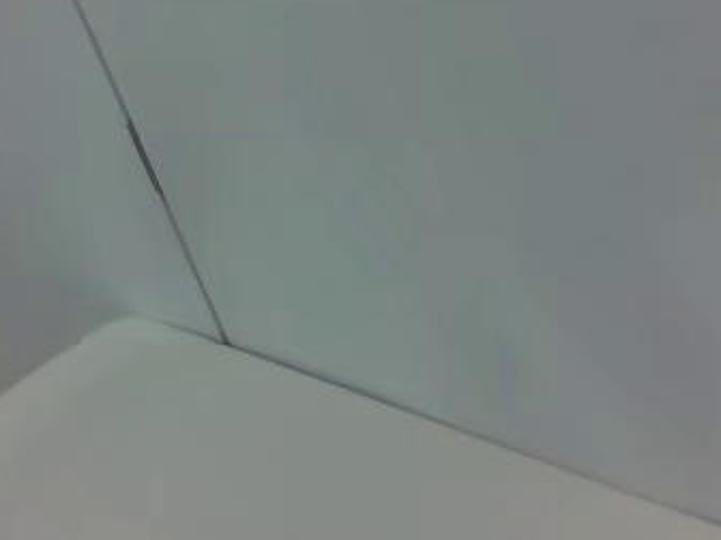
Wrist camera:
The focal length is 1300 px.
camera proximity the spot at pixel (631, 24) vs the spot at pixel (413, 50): The spot at pixel (631, 24).
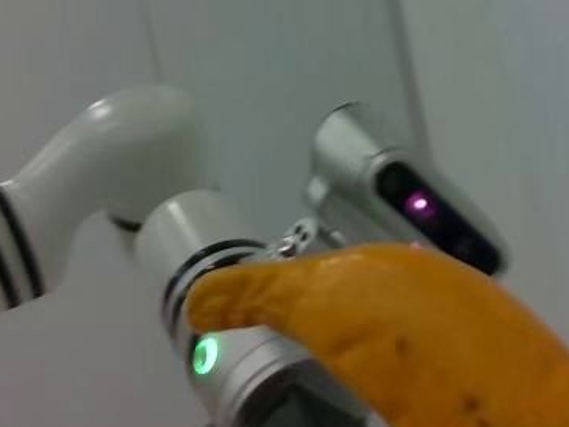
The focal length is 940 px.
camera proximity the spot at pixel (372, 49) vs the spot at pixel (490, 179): The spot at pixel (490, 179).
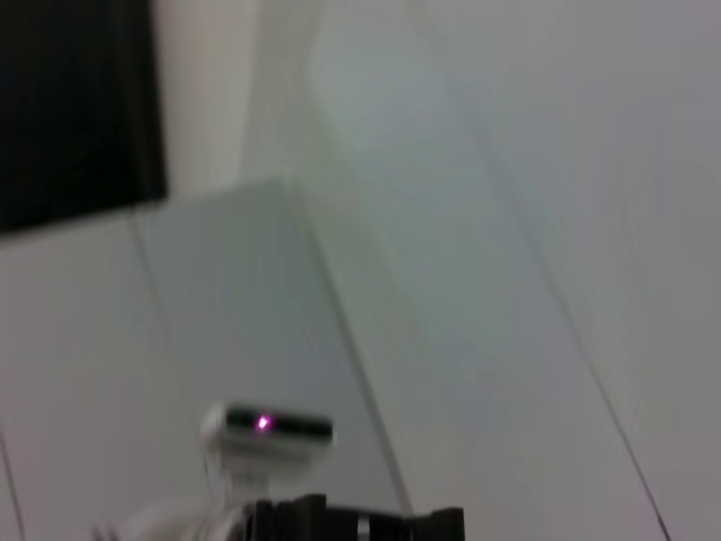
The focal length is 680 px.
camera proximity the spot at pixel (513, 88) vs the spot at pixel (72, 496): The spot at pixel (513, 88).
